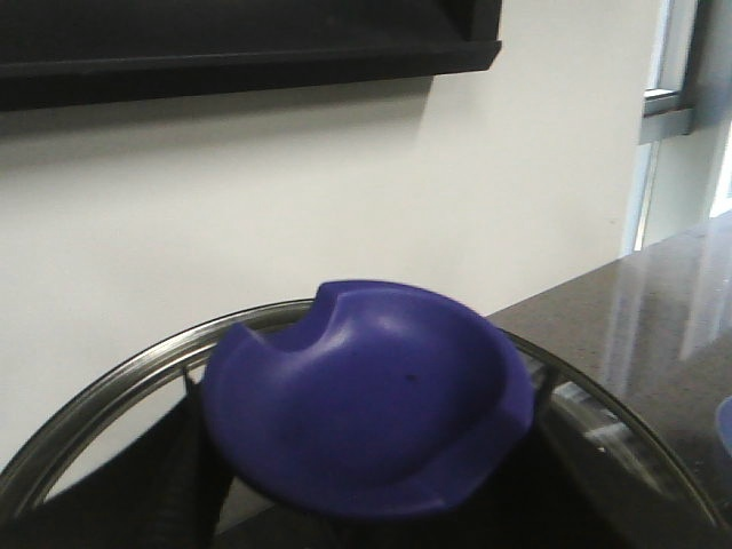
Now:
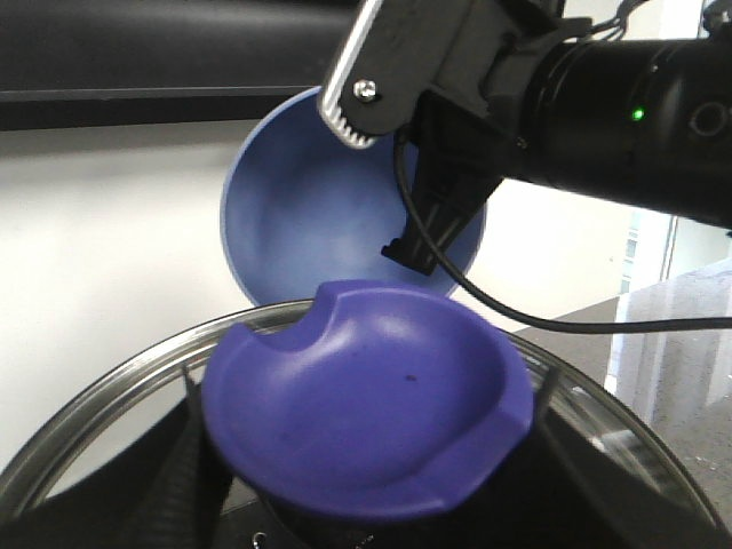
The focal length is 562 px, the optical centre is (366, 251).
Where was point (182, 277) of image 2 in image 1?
[178, 271]
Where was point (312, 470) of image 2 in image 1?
moved
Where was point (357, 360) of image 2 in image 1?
moved
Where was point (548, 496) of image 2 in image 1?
on the gripper
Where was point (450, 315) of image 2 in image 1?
moved
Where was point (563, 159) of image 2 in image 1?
moved
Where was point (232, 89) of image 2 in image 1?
[235, 57]
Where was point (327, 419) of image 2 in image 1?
moved
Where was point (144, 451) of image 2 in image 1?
on the gripper
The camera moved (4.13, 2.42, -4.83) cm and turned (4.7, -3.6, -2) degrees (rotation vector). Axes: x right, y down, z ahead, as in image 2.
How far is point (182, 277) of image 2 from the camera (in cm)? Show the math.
In image 1: (178, 271)
Lens distortion: small
With the camera's turn undone = (178, 271) rotated by (-4.7, 3.6, 2) degrees = (214, 311)
Disparity in y = 311 - 277 = 34 px
Pixels from centre = 311 - 251 = 60 px
Depth = (focal length * move down - pixels from centre * move ahead) / disparity = (562 * 2.42 - 60 * (-4.83)) / 34 = (1360.04 - (-289.8)) / 34 = 1649.84 / 34 = 48.5 cm
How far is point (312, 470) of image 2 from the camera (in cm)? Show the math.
In image 1: it moved, so can't triangulate
Depth ≈ 9.5 cm
